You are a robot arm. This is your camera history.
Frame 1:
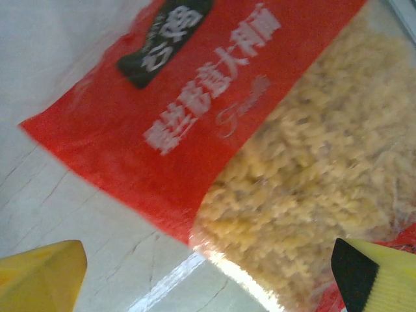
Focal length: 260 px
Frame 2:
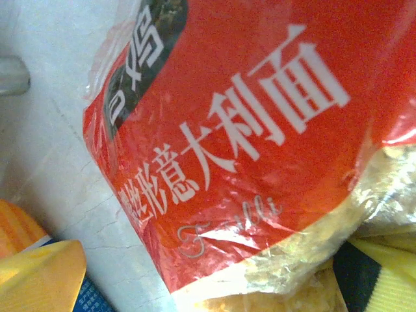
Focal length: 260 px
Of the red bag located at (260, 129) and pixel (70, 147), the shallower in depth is the red bag located at (260, 129).
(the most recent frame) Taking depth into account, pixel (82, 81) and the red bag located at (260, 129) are 127 mm apart.
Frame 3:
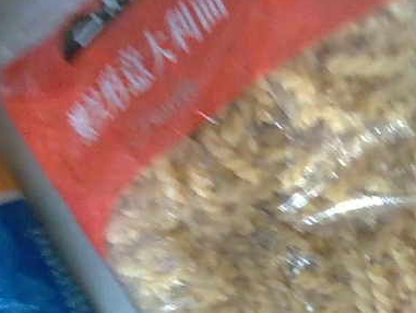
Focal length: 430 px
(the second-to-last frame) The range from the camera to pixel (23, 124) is 186 mm.
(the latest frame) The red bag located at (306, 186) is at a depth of 136 mm.
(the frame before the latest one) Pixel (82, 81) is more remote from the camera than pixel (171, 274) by 57 mm.
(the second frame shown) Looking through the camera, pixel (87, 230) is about 195 mm away.
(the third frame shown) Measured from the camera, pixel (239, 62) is 131 mm away.
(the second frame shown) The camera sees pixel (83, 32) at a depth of 132 mm.
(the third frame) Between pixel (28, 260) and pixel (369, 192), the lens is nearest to pixel (369, 192).
